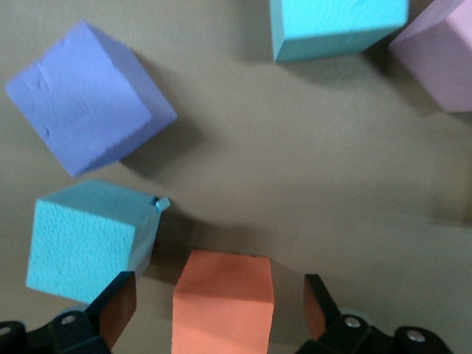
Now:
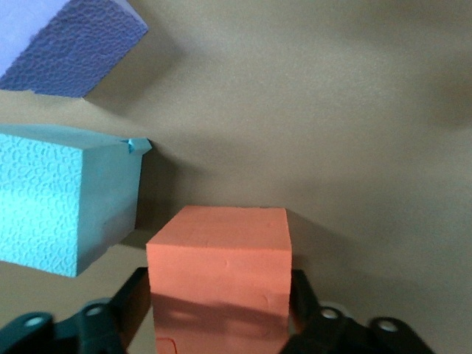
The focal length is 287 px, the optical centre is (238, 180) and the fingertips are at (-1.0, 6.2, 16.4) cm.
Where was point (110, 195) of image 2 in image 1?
[142, 246]
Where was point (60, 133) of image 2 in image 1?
[105, 197]
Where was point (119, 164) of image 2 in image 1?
[150, 223]
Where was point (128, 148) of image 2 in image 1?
[156, 210]
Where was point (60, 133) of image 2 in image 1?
[106, 198]
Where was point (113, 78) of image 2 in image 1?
[144, 148]
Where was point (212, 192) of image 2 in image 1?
[214, 239]
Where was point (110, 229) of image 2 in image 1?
[138, 270]
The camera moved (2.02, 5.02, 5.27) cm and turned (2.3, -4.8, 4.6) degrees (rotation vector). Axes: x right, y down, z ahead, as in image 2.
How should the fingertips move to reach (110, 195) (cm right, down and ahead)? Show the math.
Match in image 1: (142, 246)
Lens distortion: small
With the camera's turn undone = (142, 246) rotated by (-2.3, 4.8, -4.6) degrees = (173, 263)
Parallax in y = 263 - 195 = 68 px
Pixels from centre = 263 - 180 = 83 px
Depth = (focal length * move down - pixels from centre * move ahead) / parallax = (287 * 5.02 - 83 * 5.27) / 68 = (1440.74 - 437.41) / 68 = 1003.33 / 68 = 14.8 cm
Right of the camera = (x - centre x) * depth / focal length = (110 - 238) * 14.8 / 287 = -6.6 cm
Down from the camera = (y - centre y) * depth / focal length = (195 - 180) * 14.8 / 287 = 0.8 cm
From the fingertips = (right, down, depth) - fingertips = (-6.6, 0.8, 14.8) - (-1.0, 6.2, 16.4) = (-5.6, -5.4, -1.6) cm
Between the fingers? no
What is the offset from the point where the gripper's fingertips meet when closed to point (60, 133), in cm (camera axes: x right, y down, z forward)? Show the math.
Match in image 1: (105, 197)
Lens distortion: small
With the camera's turn undone = (105, 197) rotated by (-2.3, 4.8, -4.6) degrees = (135, 217)
Parallax in y = 217 - 133 = 84 px
Pixels from centre = 217 - 180 = 37 px
Depth = (focal length * move down - pixels from centre * move ahead) / parallax = (287 * 5.02 - 37 * 5.27) / 84 = (1440.74 - 194.99) / 84 = 1245.75 / 84 = 14.8 cm
Right of the camera = (x - centre x) * depth / focal length = (60 - 238) * 14.8 / 287 = -9.2 cm
Down from the camera = (y - centre y) * depth / focal length = (133 - 180) * 14.8 / 287 = -2.4 cm
From the fingertips = (right, down, depth) - fingertips = (-9.2, -2.4, 14.8) - (-1.0, 6.2, 16.4) = (-8.2, -8.6, -1.6) cm
Between the fingers? no
